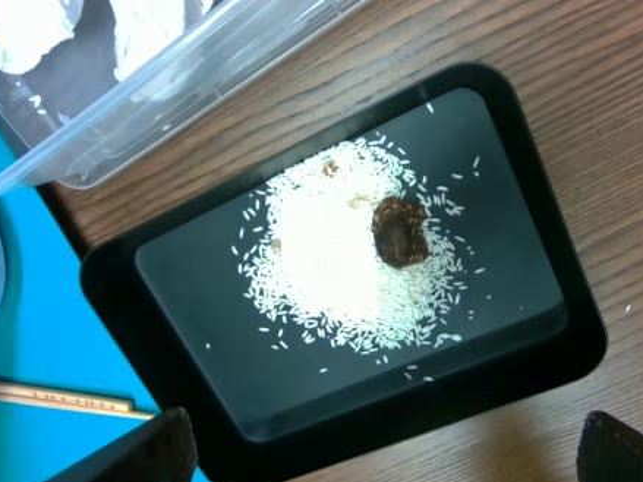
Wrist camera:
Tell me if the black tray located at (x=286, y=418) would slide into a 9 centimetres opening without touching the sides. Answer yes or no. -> no
